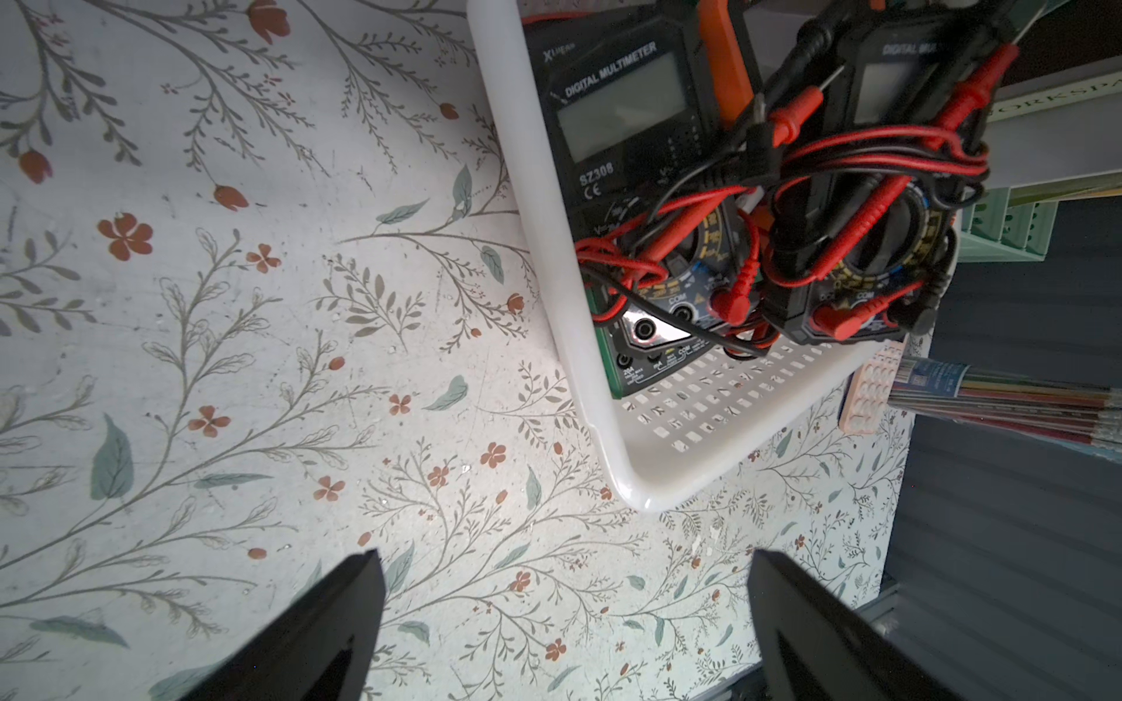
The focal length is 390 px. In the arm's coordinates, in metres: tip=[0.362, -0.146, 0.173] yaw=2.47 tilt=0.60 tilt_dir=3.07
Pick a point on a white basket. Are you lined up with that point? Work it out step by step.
White basket: pixel (672, 434)
Spot straight below the gripper: (428, 406)
Offset right in the picture ≈ 0.121 m
Offset up in the picture ≈ -0.015 m
Picture right, in the arm's axes = (cos(yaw), sin(yaw)) = (cos(2.47), sin(2.47)) = (-0.783, 0.622)
Picture up, in the arm's axes = (-sin(yaw), cos(yaw)) = (-0.622, -0.783)
Move = offset right · picture right + offset up · picture up = 0.121 · (-0.783, 0.622) + (-0.015) · (-0.622, -0.783) = (-0.085, 0.087) m
Target = tip + move = (0.362, -0.146) + (-0.085, 0.087) = (0.277, -0.059) m
Length of the move = √((-0.085)² + 0.087²) = 0.122 m
Lined up (within 0.02 m)? 0.122 ≥ 0.02, so no
